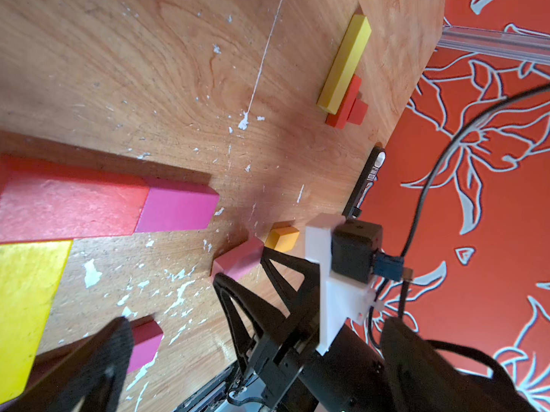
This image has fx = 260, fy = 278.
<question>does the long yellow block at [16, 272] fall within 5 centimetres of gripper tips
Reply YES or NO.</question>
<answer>NO</answer>
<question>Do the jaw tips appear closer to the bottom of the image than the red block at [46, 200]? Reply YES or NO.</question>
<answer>YES</answer>
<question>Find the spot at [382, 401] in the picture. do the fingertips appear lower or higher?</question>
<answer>higher</answer>
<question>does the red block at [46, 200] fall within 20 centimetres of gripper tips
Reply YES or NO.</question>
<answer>YES</answer>
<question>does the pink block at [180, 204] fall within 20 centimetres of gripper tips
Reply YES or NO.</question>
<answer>YES</answer>
